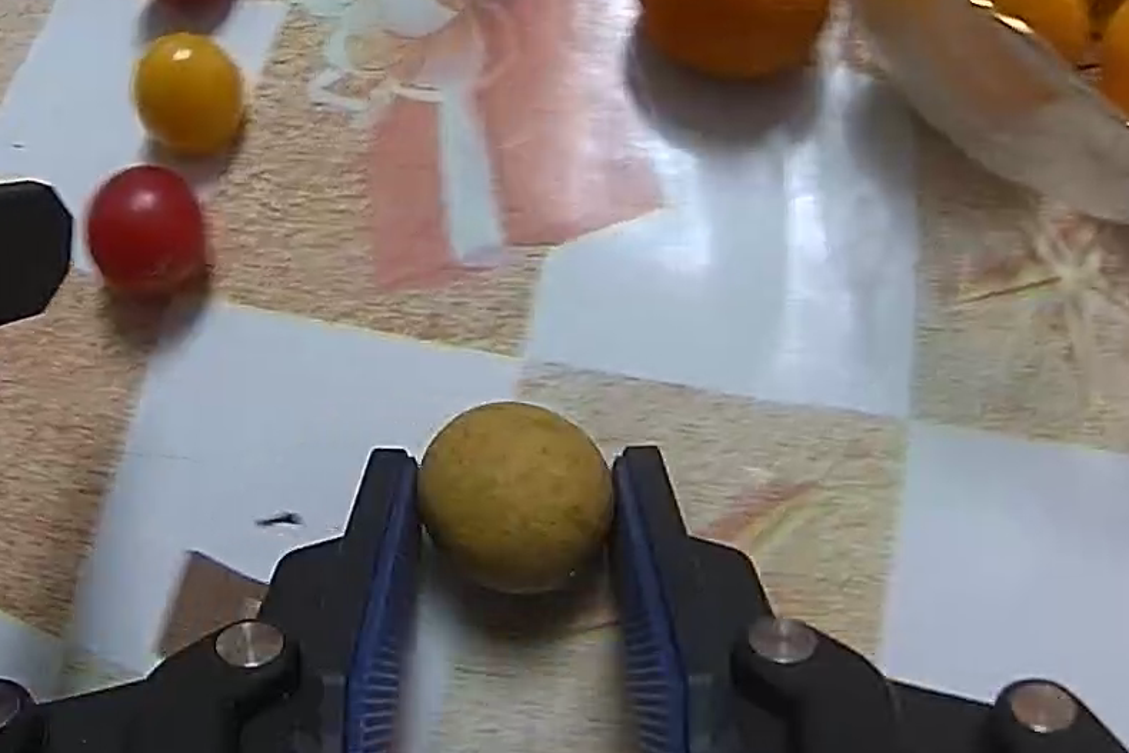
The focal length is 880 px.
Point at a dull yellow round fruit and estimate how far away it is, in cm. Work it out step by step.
Location: (512, 477)
Opposite edges: (446, 424), (583, 561)
Span in the image = √((583 − 446)² + (561 − 424)²) = 194 px
True span ≈ 2.5 cm
Distance = focal length × true span / span in the image = 880 × 2.5 / 194 = 11.3 cm
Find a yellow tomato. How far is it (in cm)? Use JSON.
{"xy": [186, 83], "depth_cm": 14.9}
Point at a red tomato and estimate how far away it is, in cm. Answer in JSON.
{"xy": [146, 226], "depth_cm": 13.7}
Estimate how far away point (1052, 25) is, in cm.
12.0
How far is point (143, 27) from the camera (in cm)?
17.8
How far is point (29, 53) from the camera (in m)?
0.179
